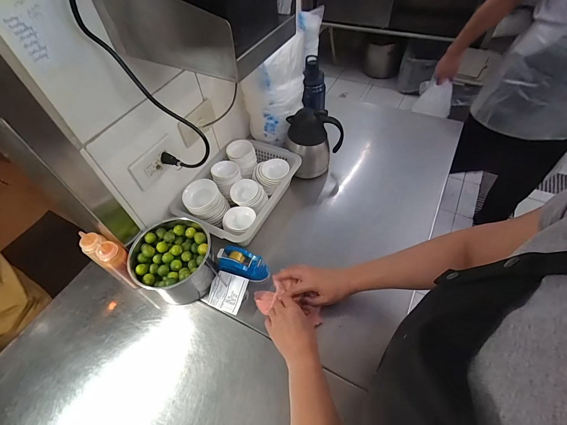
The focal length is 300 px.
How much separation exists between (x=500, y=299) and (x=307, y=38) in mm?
843

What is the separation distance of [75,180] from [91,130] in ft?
0.305

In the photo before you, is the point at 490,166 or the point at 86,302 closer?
the point at 86,302

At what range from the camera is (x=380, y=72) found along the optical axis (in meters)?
2.584

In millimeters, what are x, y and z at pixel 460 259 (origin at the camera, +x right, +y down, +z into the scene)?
(283, 76, 481)

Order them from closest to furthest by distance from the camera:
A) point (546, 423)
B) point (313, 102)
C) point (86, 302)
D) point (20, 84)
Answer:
point (546, 423) → point (20, 84) → point (86, 302) → point (313, 102)

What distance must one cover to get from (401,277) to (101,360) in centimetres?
63.6

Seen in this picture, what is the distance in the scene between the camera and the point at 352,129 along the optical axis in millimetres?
1095

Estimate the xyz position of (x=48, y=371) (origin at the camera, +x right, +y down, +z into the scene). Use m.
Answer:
(-0.494, 0.333, 0.630)

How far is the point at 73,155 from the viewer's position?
1.661 ft

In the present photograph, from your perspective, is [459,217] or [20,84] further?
[459,217]

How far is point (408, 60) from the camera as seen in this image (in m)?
2.252

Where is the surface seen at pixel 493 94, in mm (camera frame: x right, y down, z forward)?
(780, -439, 1116)

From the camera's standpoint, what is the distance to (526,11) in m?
1.650

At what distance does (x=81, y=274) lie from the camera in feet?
2.516

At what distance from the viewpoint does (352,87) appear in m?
2.677

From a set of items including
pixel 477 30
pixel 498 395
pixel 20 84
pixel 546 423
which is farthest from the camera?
pixel 477 30

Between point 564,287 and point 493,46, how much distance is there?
7.290ft

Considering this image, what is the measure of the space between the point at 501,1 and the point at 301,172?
0.933m

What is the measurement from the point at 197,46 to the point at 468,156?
4.556ft

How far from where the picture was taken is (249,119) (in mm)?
904

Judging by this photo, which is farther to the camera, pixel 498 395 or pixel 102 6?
pixel 102 6

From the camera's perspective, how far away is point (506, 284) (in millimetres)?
269
